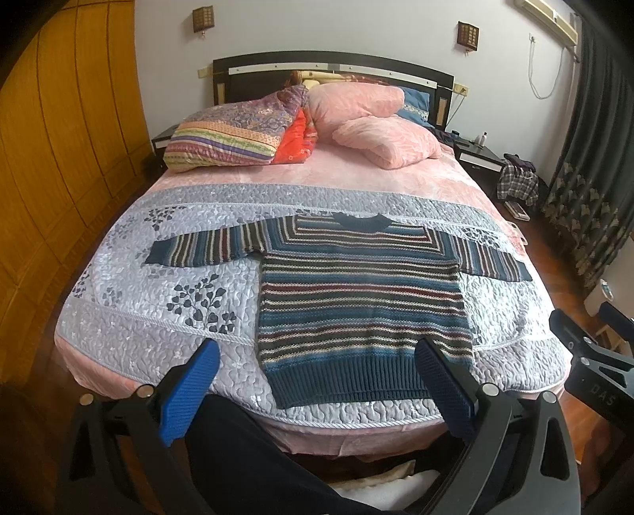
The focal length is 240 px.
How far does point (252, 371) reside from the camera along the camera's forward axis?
434 mm

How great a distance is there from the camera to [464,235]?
74.0cm

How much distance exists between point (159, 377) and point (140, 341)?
0.115 meters

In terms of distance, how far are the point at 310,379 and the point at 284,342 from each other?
0.304 feet

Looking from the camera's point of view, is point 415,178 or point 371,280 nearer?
point 371,280

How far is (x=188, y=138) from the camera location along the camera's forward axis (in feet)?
2.833

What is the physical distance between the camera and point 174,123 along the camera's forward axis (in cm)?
171.7

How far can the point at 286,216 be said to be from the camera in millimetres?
749

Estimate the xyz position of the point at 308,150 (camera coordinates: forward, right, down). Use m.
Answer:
(1.057, -0.040, -0.564)

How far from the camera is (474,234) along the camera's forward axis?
0.747 m

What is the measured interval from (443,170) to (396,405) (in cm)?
120.5

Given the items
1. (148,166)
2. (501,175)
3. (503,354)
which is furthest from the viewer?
(148,166)

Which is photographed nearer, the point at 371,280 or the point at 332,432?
the point at 332,432

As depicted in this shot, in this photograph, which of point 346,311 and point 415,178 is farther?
point 415,178

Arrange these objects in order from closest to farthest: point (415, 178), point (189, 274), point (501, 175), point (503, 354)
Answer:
1. point (503, 354)
2. point (189, 274)
3. point (415, 178)
4. point (501, 175)

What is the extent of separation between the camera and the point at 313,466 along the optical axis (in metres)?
0.614

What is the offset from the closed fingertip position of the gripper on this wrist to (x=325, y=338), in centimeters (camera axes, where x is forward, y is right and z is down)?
(35.1, 1.9, 10.6)

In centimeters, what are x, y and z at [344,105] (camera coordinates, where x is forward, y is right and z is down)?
(100.7, 13.8, -81.7)

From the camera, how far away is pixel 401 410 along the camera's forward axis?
0.381 metres

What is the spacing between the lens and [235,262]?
0.619 meters

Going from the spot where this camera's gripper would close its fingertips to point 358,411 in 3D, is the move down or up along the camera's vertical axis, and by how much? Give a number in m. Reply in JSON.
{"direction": "down", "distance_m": 0.224}

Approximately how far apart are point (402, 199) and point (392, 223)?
0.188m

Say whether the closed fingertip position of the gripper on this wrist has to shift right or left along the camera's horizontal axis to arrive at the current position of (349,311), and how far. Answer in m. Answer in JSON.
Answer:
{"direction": "right", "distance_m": 0.073}

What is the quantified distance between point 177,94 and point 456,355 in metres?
2.593

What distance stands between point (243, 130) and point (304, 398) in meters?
0.967

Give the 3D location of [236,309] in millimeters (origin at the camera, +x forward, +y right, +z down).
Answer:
(526, -181, 92)

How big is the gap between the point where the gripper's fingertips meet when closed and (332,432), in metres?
0.362
